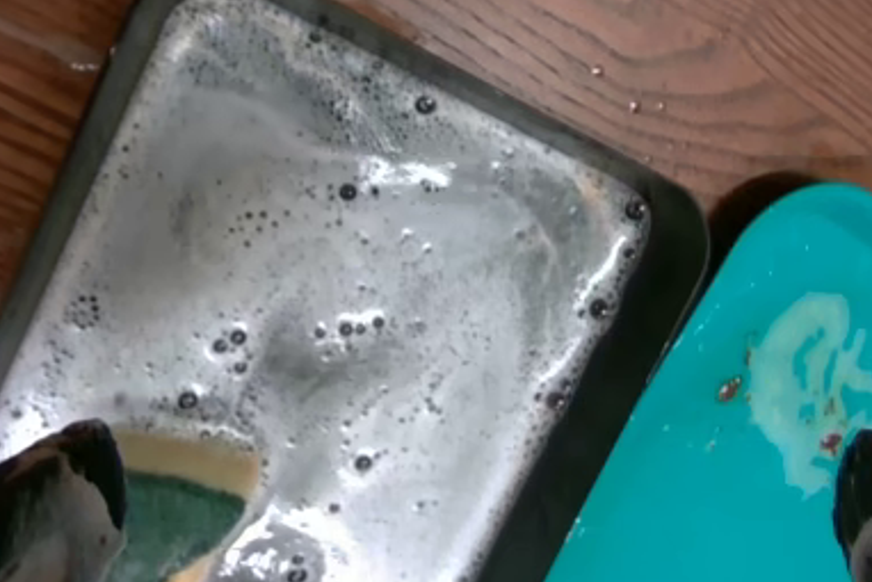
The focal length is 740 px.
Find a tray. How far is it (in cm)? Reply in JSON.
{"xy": [357, 281], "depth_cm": 24.4}
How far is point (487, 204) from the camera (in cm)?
25.1
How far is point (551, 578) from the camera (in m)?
0.299
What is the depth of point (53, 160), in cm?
21.8
